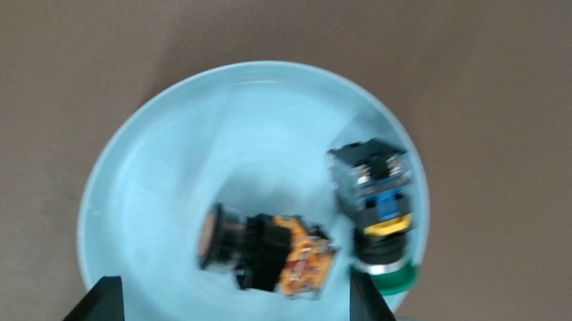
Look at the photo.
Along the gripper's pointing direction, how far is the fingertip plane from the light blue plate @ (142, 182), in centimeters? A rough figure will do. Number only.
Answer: 4
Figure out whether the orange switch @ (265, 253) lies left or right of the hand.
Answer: right
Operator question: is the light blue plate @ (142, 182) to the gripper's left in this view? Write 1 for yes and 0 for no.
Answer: 1
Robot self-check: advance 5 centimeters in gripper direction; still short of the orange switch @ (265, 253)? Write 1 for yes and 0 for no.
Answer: 0
